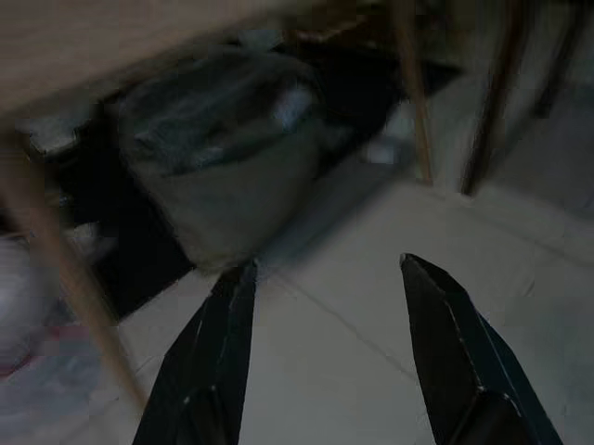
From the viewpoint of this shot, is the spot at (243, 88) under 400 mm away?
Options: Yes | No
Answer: No
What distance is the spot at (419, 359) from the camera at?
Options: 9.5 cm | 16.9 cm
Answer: 9.5 cm
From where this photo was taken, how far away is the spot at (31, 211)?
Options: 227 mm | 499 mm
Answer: 499 mm
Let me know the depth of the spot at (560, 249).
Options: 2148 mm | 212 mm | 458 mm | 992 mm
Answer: 992 mm
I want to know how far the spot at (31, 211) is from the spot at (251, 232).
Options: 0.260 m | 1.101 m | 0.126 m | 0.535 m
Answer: 0.535 m
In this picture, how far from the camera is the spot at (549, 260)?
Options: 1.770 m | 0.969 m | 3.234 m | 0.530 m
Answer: 0.969 m
